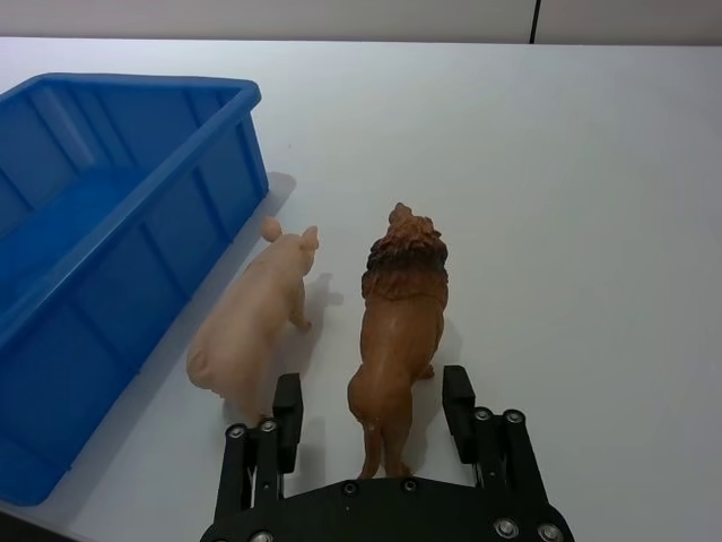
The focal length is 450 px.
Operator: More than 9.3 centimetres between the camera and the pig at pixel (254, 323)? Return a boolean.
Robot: True
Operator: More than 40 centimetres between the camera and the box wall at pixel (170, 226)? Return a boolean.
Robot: False
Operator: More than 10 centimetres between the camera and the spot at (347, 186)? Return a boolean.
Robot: True
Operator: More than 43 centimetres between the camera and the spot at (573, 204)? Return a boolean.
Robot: False
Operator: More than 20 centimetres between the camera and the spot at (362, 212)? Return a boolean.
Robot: True
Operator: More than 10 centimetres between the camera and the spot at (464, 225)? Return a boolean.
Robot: True
